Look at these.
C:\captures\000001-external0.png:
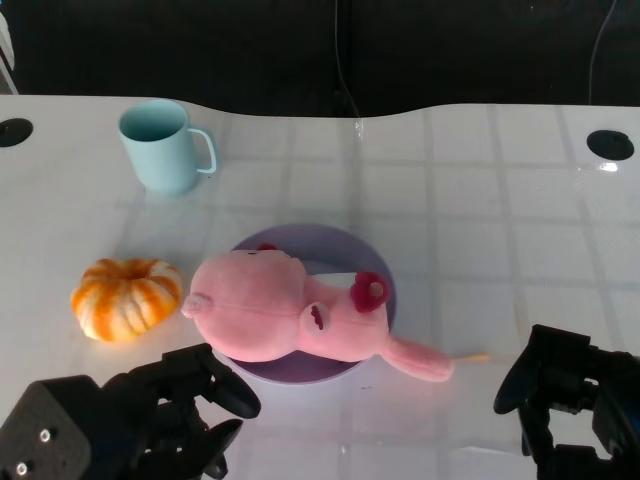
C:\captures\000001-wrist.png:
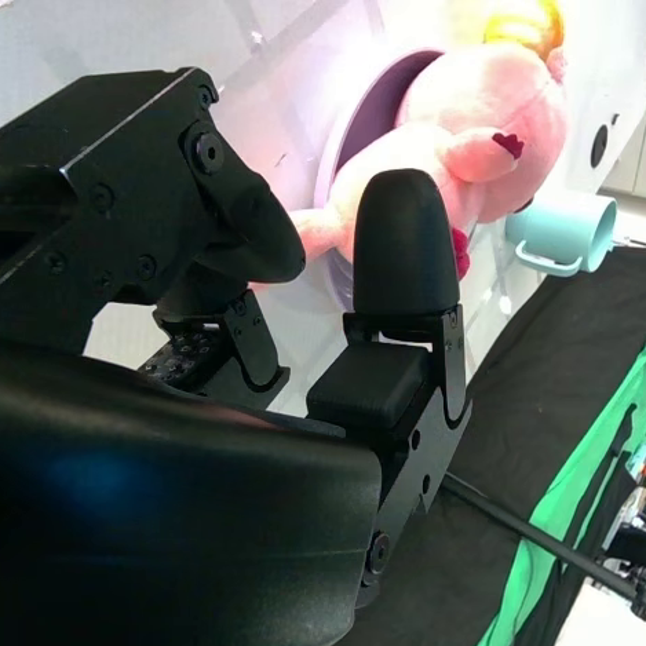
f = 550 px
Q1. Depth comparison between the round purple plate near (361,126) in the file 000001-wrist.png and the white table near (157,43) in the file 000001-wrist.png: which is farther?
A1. the round purple plate

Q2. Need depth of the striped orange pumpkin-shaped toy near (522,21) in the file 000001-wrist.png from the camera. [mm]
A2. roughly 403 millimetres

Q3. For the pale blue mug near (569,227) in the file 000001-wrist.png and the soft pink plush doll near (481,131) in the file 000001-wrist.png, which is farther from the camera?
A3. the pale blue mug

